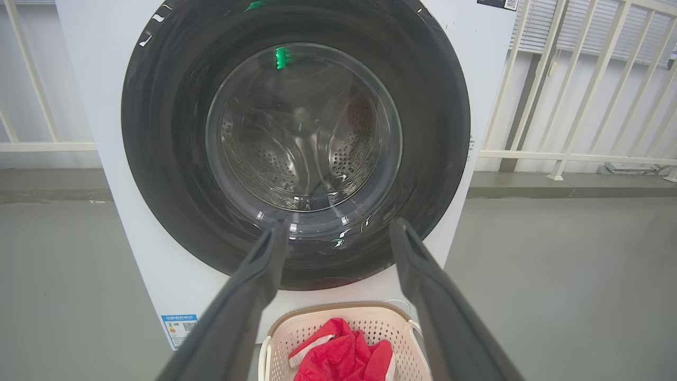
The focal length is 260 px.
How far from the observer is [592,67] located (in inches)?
51.09

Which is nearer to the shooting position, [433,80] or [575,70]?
[433,80]

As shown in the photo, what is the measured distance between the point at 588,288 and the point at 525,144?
87.5 cm

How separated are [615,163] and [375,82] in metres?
2.098

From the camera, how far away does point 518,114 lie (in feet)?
4.607

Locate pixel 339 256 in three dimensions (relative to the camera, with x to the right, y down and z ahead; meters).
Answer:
(0.000, 0.099, 0.476)

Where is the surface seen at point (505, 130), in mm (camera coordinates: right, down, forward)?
(940, -410, 1442)

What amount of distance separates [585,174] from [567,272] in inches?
40.01

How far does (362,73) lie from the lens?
0.378 meters

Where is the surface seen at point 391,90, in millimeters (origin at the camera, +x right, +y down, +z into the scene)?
(77, -169, 383)

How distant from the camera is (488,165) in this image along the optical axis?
1.562 metres

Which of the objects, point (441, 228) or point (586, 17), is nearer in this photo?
point (441, 228)

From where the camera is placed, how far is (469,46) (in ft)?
1.118

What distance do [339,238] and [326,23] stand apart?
13.22 inches

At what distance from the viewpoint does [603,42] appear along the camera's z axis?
1.226 meters

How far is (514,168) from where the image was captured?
5.191 feet

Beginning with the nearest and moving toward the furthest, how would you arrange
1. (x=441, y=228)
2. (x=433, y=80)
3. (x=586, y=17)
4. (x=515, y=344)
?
1. (x=433, y=80)
2. (x=441, y=228)
3. (x=515, y=344)
4. (x=586, y=17)

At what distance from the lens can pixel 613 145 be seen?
151.1 centimetres

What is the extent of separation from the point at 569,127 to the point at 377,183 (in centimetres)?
164.9

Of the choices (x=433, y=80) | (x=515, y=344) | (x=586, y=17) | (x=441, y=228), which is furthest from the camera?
(x=586, y=17)

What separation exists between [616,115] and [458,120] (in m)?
1.823

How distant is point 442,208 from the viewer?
1.430 ft

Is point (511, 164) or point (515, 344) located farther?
point (511, 164)
